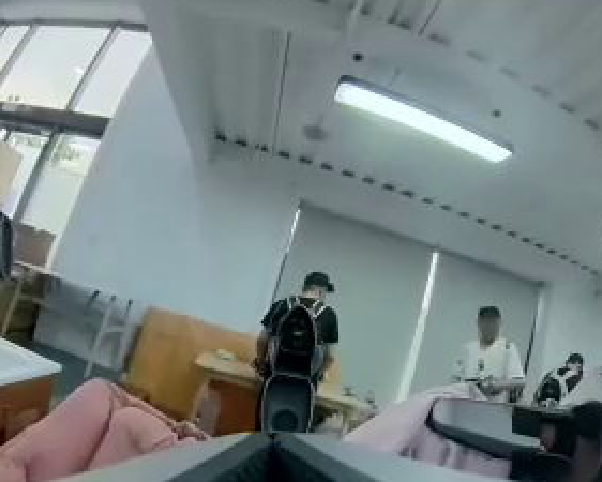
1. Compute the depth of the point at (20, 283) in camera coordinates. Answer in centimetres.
232.0
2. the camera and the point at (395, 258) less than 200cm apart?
no
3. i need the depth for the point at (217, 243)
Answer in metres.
3.262
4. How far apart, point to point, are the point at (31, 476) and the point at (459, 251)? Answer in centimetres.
419.4
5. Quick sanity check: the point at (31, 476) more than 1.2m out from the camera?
no
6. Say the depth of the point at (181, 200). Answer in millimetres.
3286
